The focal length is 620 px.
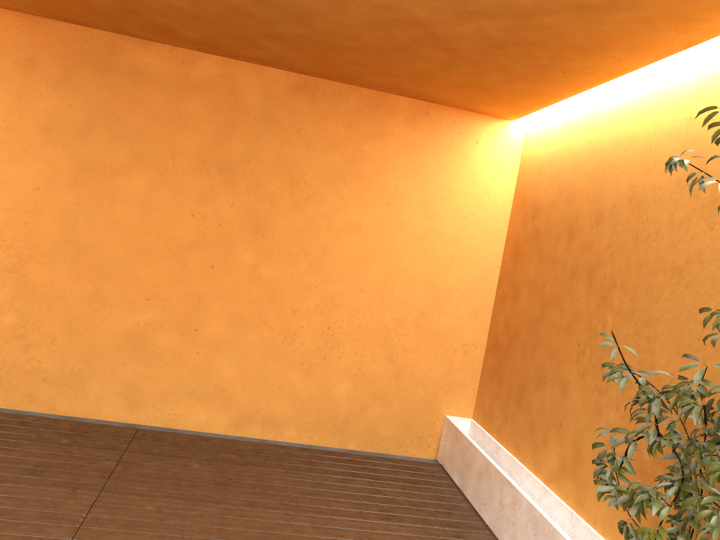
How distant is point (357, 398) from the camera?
208 inches

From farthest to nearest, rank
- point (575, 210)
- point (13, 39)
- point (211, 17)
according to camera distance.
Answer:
point (13, 39) > point (575, 210) > point (211, 17)

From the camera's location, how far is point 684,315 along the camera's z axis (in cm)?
304

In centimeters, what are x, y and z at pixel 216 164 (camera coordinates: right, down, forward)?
(-114, -84, 497)

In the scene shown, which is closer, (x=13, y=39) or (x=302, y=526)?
(x=302, y=526)

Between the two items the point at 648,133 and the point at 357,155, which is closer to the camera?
the point at 648,133

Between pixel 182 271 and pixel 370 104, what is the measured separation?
2.04m

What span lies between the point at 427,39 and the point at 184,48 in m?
2.16

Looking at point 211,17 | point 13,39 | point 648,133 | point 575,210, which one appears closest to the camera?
point 648,133

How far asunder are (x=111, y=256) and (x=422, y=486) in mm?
2992

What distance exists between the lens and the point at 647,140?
3588 mm

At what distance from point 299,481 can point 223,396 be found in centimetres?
108

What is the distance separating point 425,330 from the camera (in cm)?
533

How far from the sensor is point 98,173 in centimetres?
483

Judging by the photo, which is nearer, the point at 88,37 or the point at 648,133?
the point at 648,133

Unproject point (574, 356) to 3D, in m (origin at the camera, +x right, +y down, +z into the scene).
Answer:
(1.37, 0.55, 3.97)

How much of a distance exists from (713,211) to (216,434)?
3.91 m

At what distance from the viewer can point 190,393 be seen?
5.06m

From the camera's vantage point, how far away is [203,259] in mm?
5000

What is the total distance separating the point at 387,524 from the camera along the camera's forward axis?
3.97 m

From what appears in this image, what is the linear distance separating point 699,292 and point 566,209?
5.05 feet

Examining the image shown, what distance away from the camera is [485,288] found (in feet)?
17.7

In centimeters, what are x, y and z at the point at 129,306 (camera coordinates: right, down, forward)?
(-183, 29, 493)
